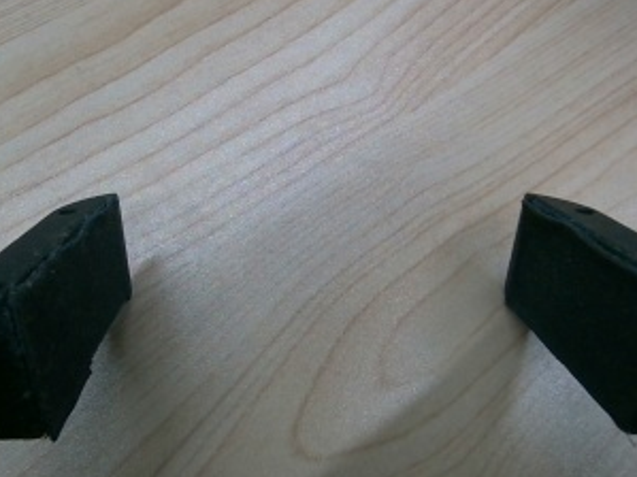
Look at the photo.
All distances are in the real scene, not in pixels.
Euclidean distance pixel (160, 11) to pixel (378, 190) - 8 centimeters
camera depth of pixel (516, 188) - 11 centimeters
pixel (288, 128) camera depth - 12 centimeters
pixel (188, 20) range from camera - 13 centimeters
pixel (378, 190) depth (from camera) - 11 centimeters
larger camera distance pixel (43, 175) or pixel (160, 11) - pixel (160, 11)
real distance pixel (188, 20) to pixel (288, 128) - 5 centimeters
